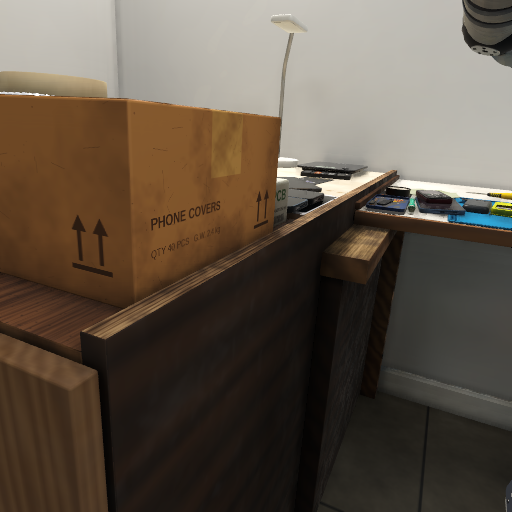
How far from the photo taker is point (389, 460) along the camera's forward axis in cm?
115.4

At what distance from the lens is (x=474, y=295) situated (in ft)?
4.114

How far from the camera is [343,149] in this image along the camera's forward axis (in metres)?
1.310

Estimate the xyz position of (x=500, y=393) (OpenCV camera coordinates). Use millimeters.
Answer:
(790, 444, 1296)

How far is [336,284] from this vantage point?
56.2cm

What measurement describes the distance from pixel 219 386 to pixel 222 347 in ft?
0.114

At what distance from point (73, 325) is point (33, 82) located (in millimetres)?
279

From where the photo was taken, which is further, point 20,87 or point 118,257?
point 20,87

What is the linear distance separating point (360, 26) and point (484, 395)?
122.7 centimetres

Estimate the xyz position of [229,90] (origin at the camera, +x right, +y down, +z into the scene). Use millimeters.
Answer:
(-94, -588, 1425)

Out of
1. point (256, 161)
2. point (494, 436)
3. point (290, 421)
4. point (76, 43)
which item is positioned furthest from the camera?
point (76, 43)

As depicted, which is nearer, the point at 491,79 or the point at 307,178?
the point at 307,178

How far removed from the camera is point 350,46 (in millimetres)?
1224

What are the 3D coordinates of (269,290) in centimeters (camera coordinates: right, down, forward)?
(1.3, 3.4, 39.4)

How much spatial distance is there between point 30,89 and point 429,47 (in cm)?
112.0

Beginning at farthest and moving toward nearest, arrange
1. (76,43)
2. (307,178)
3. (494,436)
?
(76,43) → (494,436) → (307,178)

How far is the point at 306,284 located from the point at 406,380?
3.543 feet

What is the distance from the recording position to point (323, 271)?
1.827 feet

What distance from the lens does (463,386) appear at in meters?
1.341

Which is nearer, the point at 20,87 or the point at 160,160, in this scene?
the point at 160,160

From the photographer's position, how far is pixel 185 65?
4.832ft

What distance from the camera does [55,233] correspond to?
0.263 metres

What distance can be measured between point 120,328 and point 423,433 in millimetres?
1324
